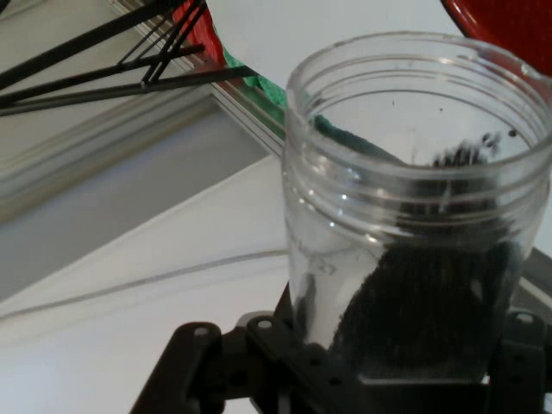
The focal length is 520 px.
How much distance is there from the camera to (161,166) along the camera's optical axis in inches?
37.55

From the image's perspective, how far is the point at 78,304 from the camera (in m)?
0.742

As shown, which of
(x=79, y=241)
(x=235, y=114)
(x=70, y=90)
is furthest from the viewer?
(x=70, y=90)

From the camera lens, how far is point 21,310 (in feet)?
2.523

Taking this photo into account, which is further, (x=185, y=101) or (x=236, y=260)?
(x=185, y=101)

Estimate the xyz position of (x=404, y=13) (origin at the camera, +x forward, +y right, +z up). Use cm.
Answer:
(32.6, 8.0, 12.0)

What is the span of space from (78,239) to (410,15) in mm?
698

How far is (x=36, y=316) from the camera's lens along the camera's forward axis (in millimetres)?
751

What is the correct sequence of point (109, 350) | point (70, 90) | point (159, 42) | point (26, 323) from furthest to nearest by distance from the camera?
1. point (159, 42)
2. point (70, 90)
3. point (26, 323)
4. point (109, 350)

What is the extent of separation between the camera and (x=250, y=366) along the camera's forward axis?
13.2cm

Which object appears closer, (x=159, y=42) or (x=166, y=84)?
(x=166, y=84)

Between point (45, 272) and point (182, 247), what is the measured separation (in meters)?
0.237

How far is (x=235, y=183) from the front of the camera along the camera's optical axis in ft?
2.775

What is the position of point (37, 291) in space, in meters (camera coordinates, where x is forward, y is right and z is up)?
(0.792, -0.358, -0.127)

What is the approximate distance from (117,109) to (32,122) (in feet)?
0.977

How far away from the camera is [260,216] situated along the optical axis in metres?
0.768

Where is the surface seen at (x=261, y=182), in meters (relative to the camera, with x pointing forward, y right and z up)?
(0.827, -0.022, 0.039)

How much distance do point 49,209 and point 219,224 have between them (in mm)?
376

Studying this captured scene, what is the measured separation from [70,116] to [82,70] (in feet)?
1.354

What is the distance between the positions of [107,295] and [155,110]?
42.9cm

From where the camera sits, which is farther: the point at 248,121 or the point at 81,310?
the point at 248,121

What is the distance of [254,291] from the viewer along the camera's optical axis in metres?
0.664

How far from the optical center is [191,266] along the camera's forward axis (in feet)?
2.403
